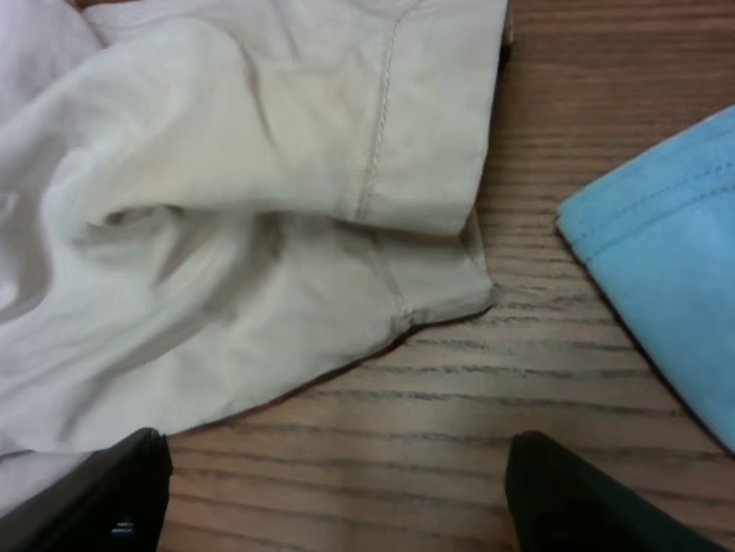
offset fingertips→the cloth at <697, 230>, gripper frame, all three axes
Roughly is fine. 10 centimeters to the right, 2 centimeters up and 6 centimeters forward from the fingertips.
